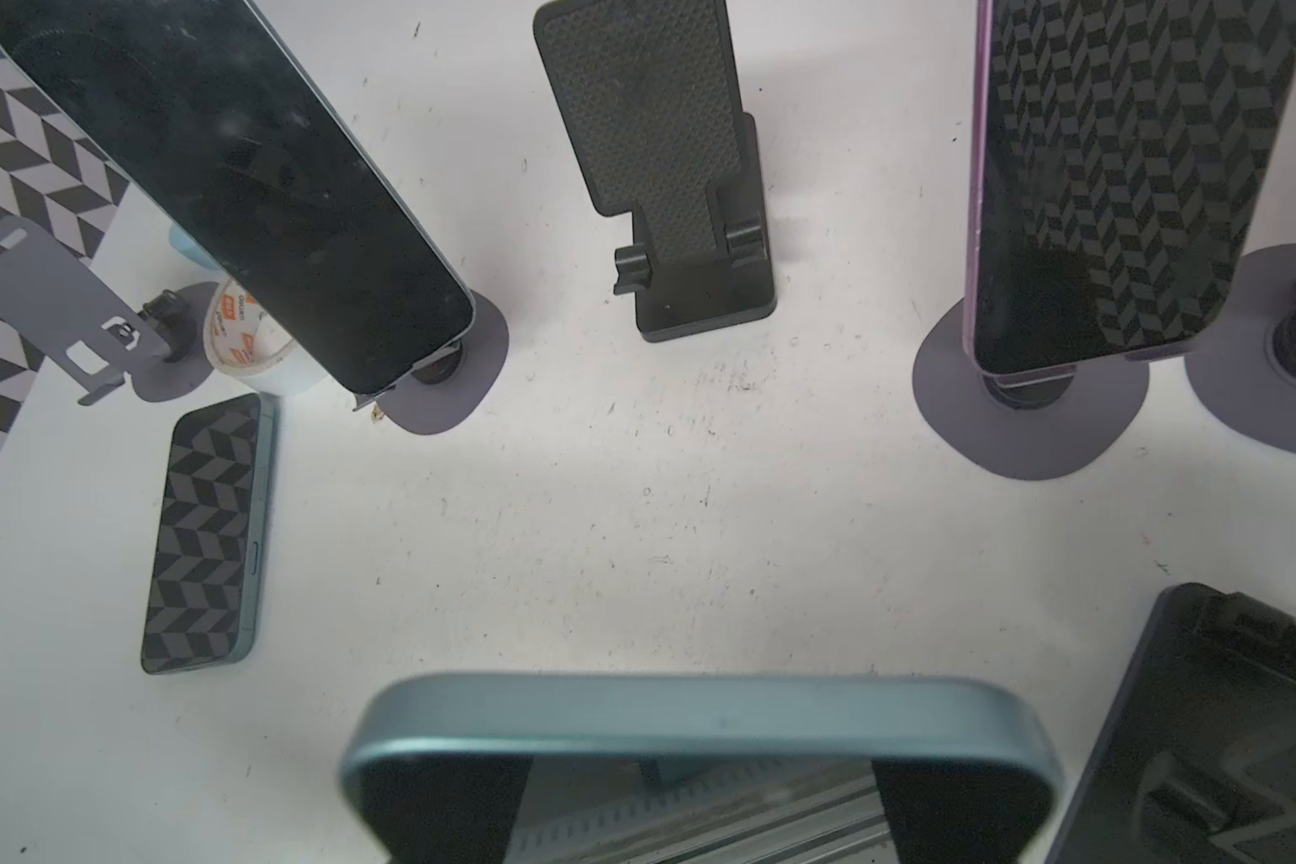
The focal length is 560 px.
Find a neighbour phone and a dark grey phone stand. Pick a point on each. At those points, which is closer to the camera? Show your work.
Neighbour phone: at (1134, 76), depth ≈ 13.1 cm
Dark grey phone stand: at (24, 262), depth ≈ 29.7 cm
Depths: 13.1 < 29.7
Closer to the camera: neighbour phone
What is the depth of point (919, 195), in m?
0.26
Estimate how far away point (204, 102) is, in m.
0.19
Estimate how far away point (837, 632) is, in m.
0.22
